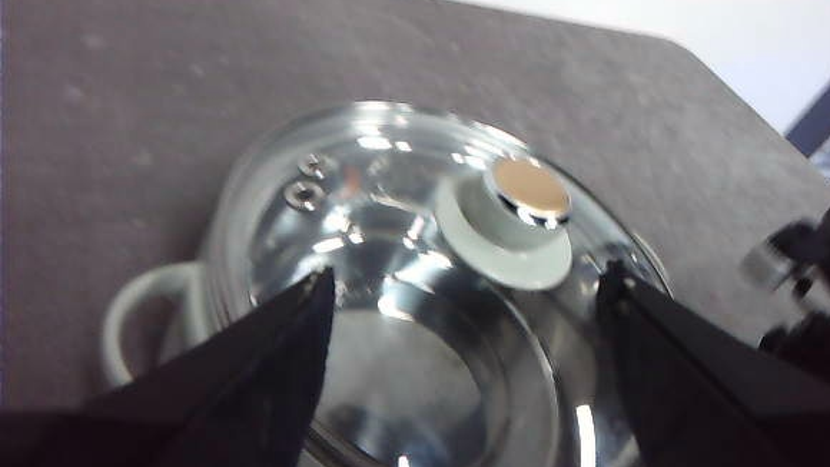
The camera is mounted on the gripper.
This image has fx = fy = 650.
Locate the knob and estimate the distance from the camera (centimeters). Write "can't see it" for anything that's not in the picture.
(514, 217), 27 centimetres
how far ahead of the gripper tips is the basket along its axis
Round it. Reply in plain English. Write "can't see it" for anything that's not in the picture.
can't see it
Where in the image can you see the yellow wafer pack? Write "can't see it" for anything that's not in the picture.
can't see it
